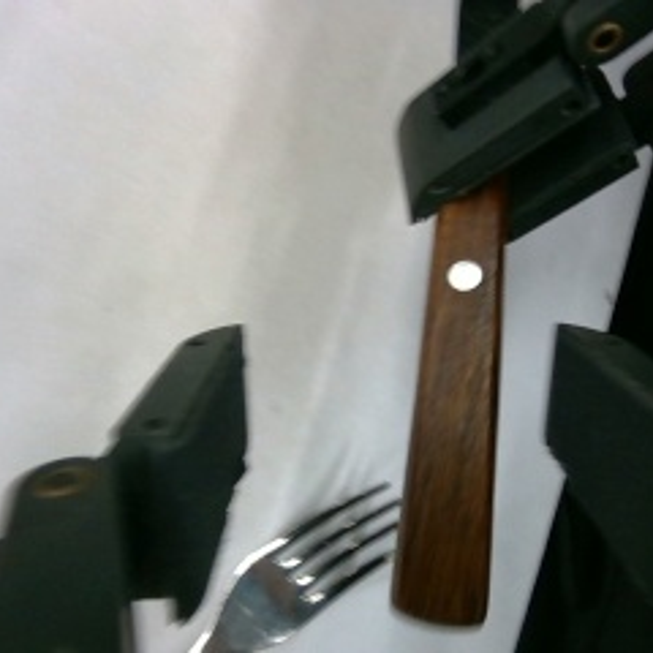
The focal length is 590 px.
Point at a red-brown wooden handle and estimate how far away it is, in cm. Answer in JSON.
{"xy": [444, 523], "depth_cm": 10.1}
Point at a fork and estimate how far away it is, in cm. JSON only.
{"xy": [300, 570], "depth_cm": 16.6}
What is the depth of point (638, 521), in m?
0.078
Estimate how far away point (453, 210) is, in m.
0.117
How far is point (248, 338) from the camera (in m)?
0.172
